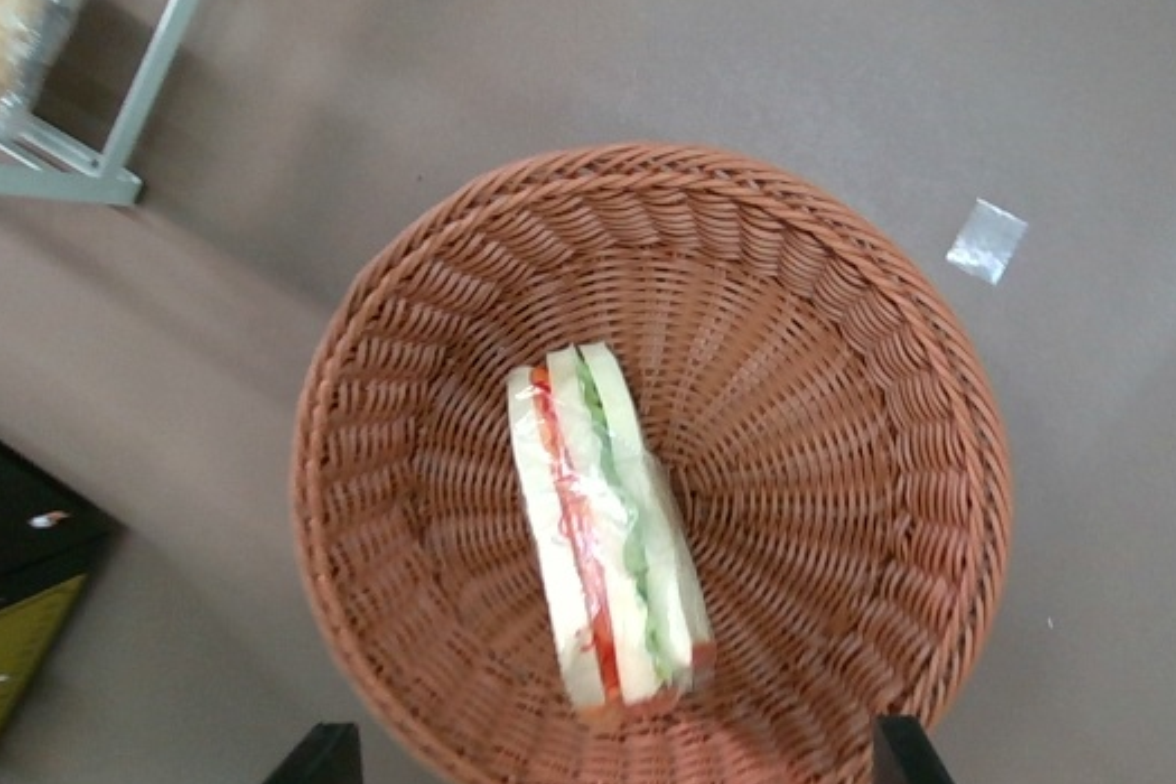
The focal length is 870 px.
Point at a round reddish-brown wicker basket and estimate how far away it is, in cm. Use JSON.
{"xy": [850, 424], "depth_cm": 38.4}
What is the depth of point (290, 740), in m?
0.44
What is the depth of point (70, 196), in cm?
36.0
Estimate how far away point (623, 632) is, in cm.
29.5
